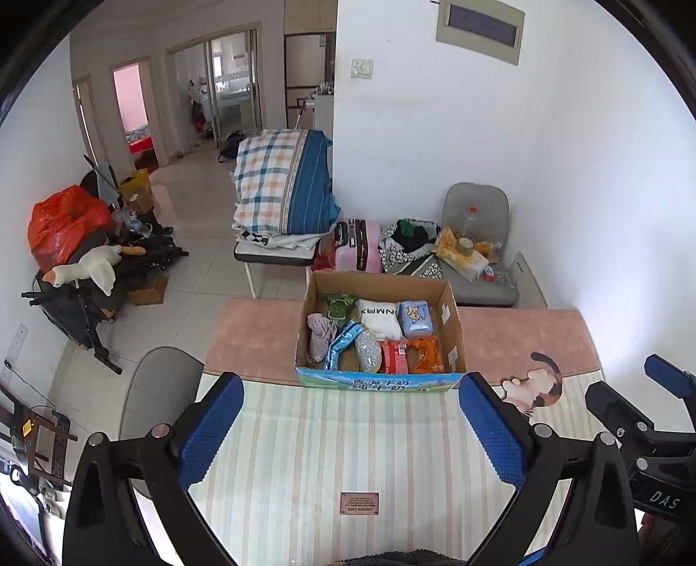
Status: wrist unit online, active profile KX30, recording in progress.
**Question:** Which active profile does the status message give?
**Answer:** Profile KX30

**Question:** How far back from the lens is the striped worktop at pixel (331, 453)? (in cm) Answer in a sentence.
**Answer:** The depth is 47.2 cm.

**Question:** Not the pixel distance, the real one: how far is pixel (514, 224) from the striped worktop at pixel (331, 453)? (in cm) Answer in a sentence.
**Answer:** I get 138.4 cm.

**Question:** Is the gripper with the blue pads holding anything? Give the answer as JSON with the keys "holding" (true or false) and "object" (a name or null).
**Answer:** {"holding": false, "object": null}

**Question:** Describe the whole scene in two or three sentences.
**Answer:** This is a wide view of a home interior with white walls, a tiled floor and a table in the foreground. A cardboard box filled with assorted packets and soft items sits on the table, and black gripper arms reach in from the bottom of the view. Behind the table are chairs and piles of belongings, with doorways leading to other rooms.

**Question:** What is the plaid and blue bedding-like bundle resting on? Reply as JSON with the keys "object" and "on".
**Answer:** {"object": "plaid and blue bundle", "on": "chair"}

